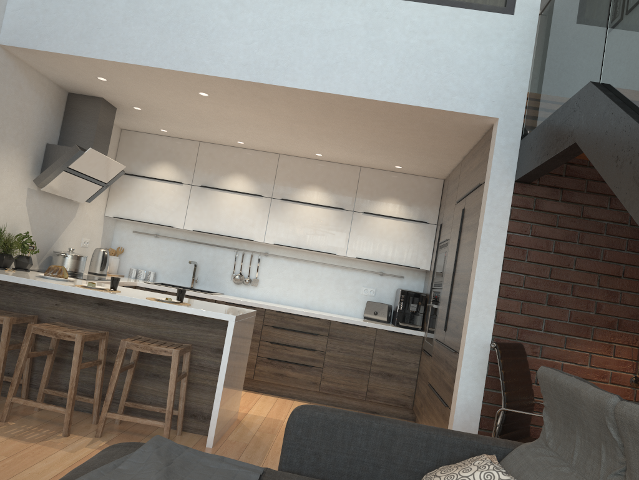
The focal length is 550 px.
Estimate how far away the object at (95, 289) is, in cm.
385.8
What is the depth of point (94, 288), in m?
3.815
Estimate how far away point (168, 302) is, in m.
3.791
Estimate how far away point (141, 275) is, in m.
5.966
